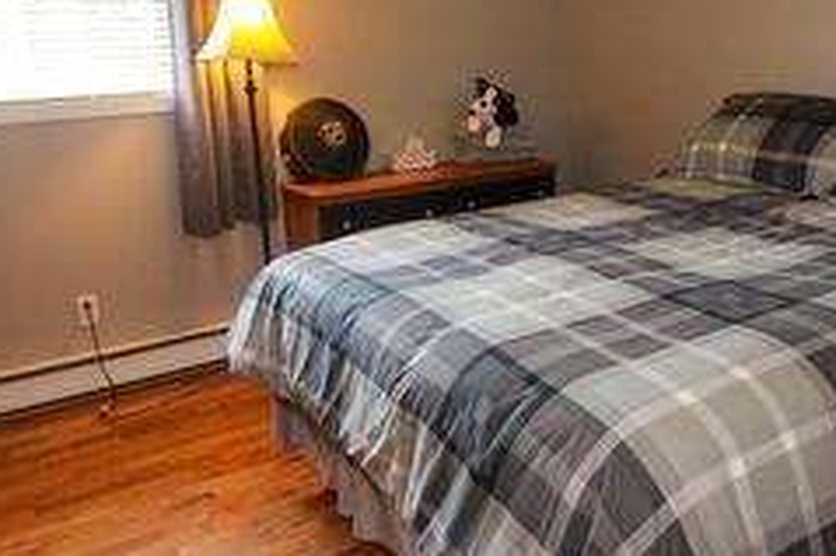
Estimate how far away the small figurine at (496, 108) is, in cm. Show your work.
Endpoints: (486, 76), (486, 148)
True span: about 33.0 cm
Span in pixels = 148 - 76 = 72 px
Focal length: about 800 px
Distance = focal length * true span / span in pixels = 800 * 33.0 / 72 = 366.7 cm
